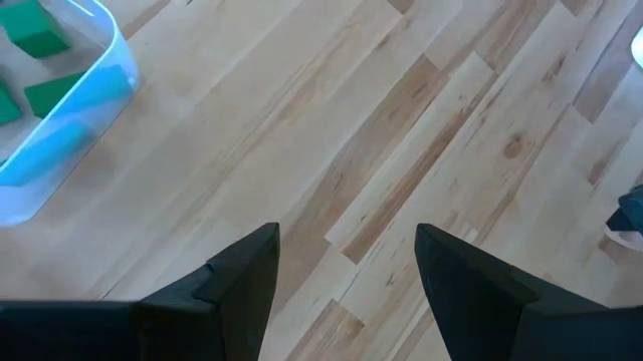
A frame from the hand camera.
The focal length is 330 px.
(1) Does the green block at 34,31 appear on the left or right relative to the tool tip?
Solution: left
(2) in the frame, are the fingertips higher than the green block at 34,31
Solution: no
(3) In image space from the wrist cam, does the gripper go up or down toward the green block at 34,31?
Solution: up
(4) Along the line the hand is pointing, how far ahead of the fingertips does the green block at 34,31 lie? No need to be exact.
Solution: 194 millimeters
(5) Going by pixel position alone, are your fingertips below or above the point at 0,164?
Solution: below
